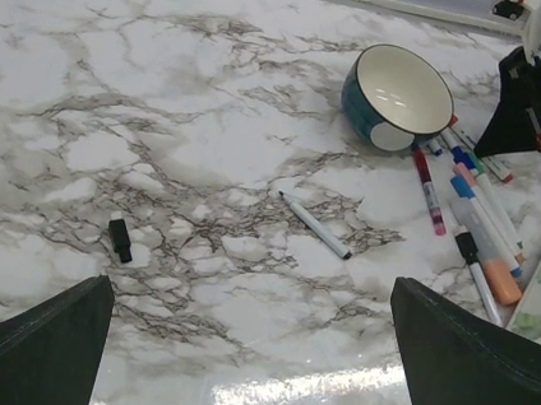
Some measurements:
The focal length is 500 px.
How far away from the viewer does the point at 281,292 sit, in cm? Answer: 41.6 cm
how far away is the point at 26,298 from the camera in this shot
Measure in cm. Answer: 34.7 cm
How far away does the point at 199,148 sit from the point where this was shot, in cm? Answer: 45.9 cm
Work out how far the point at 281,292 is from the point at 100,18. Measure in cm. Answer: 32.0 cm
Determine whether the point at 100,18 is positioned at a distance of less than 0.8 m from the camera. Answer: yes
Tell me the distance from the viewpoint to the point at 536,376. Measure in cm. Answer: 7.5 cm
